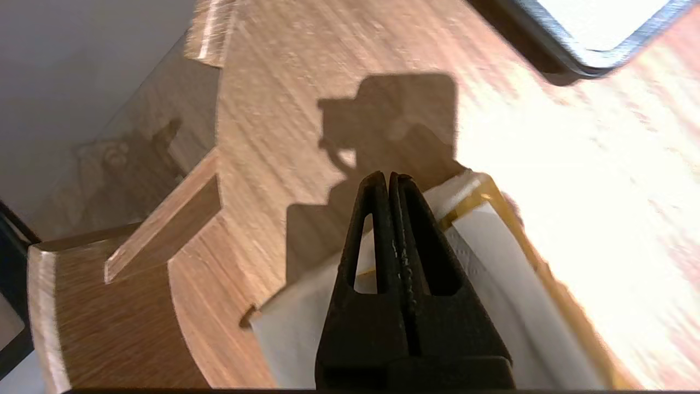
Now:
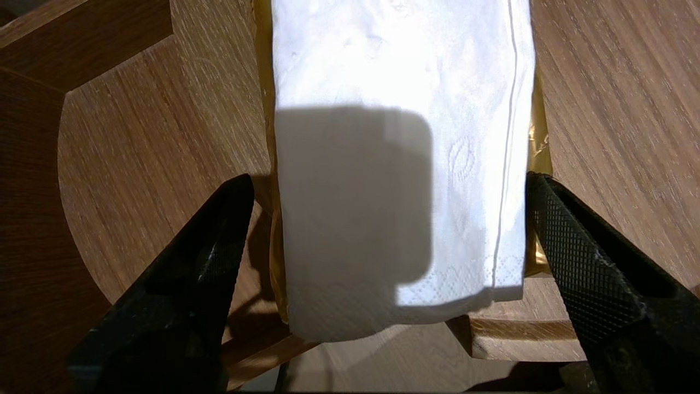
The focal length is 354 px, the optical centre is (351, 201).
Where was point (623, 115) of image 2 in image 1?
out of view
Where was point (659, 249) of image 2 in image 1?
out of view
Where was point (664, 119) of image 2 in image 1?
out of view
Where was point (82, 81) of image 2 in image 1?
[176, 250]
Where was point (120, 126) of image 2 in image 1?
[216, 284]
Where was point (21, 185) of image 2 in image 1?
[160, 359]
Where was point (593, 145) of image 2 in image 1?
out of view
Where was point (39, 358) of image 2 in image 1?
out of view
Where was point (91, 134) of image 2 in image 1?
[195, 293]
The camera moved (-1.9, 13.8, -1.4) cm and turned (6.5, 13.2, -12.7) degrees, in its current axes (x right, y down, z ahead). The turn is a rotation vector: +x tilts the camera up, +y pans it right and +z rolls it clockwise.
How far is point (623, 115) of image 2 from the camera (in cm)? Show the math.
In image 1: out of view, so can't triangulate
Estimated depth ≈ 17.1 cm
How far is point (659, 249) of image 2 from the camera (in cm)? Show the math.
In image 1: out of view, so can't triangulate
Estimated depth ≈ 16.8 cm
